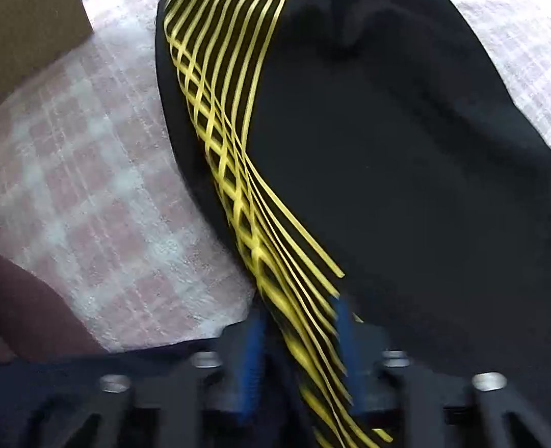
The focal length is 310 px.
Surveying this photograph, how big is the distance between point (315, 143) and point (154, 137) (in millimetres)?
97

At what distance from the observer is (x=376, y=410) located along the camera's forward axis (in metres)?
0.06

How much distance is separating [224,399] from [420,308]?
0.397ft

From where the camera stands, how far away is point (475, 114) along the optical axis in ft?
0.61

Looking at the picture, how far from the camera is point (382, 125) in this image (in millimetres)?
169

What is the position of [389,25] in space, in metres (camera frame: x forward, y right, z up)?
(0.201, 0.086, 0.157)

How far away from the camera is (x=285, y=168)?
16.1 cm

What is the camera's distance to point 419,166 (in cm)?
16.5

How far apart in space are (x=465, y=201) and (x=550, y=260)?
0.09 m

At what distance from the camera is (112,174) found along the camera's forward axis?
0.17m

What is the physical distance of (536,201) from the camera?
17.2cm

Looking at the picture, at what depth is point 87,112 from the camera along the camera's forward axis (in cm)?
17.7

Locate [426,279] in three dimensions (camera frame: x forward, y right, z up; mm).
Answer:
(153, 81, -30)

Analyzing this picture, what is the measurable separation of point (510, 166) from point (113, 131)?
0.894 ft

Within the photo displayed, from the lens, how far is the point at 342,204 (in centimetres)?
15.7

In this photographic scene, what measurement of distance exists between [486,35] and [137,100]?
1.155ft

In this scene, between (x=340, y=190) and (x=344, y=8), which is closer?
(x=340, y=190)

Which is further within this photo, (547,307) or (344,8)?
(344,8)

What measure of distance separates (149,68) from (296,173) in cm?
13.6

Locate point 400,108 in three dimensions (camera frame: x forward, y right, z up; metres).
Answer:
(0.175, 0.077, 0.072)
